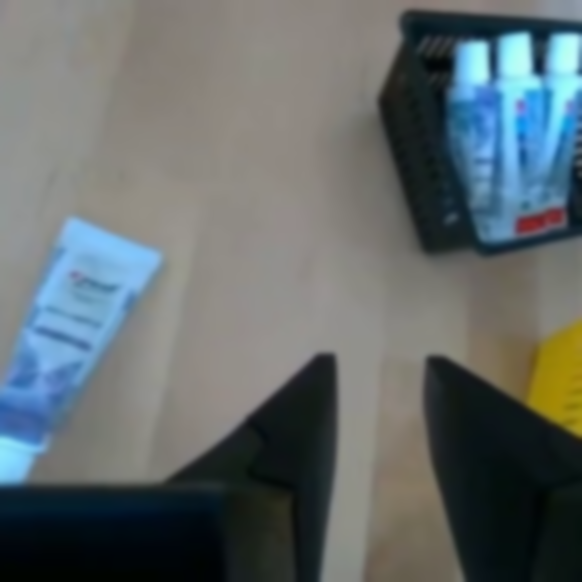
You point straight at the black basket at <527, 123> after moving 0.08 m right and 0.04 m up.
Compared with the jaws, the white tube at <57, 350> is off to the left.
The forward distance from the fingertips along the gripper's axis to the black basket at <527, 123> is 0.18 m.
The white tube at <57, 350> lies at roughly 0.17 m from the camera.
